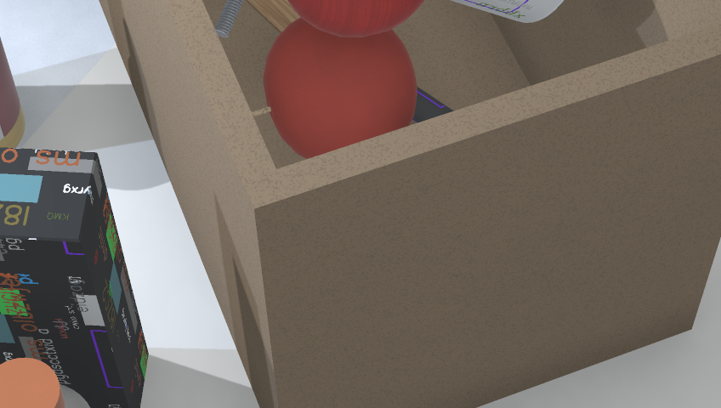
(1) Judging from the image, how far is the point at <15, 159> from the point at <415, 406>?
[A] 8 in
[B] 15 in
Solution: A
(2) What's the z-distance of the point at <323, 110> from the camera?
[A] 57 in
[B] 29 in
Solution: B
(3) Ranking the point at <116, 18> and the point at <15, 159> by distance from the camera, which comes out farther?
[A] the point at <116, 18>
[B] the point at <15, 159>
Solution: A
(4) How far into the scene is the point at <405, 80>, counting from the camera?
[A] 44 in
[B] 30 in
Solution: B
